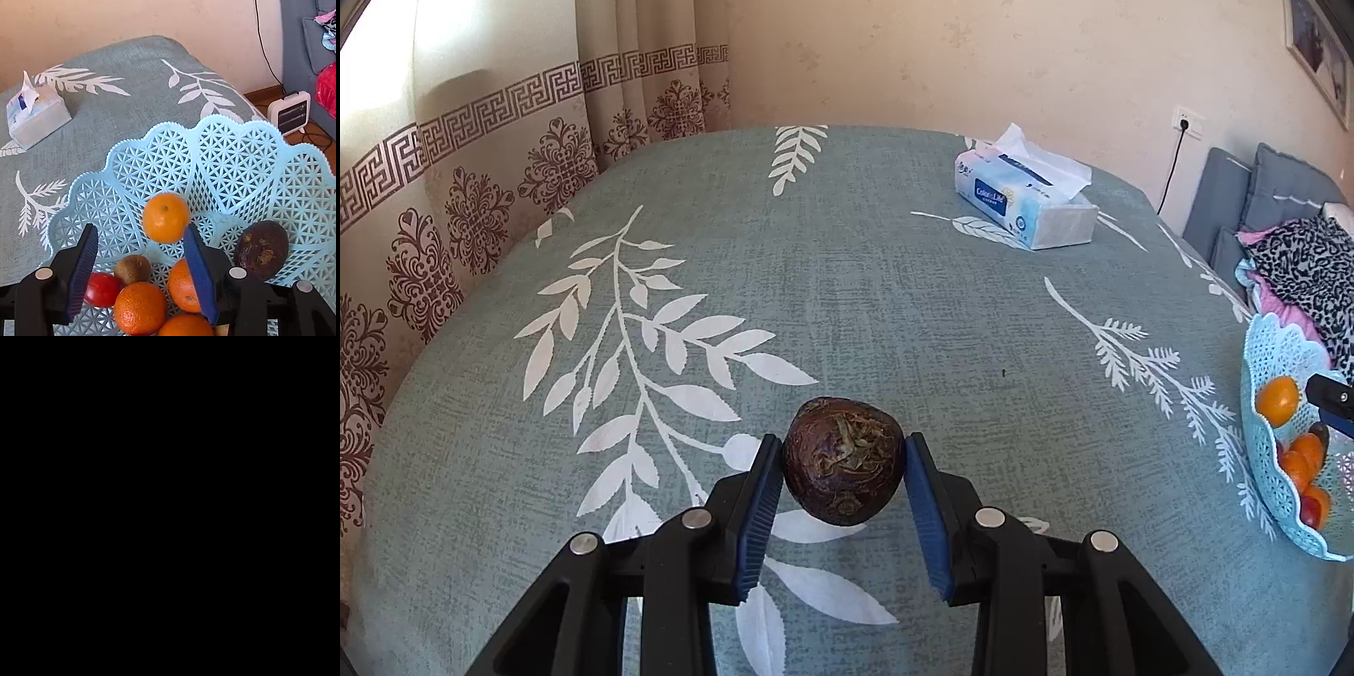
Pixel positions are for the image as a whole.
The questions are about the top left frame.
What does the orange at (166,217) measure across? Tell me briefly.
Somewhere near 30 mm.
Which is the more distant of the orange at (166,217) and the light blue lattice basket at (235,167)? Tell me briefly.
Looks like the light blue lattice basket.
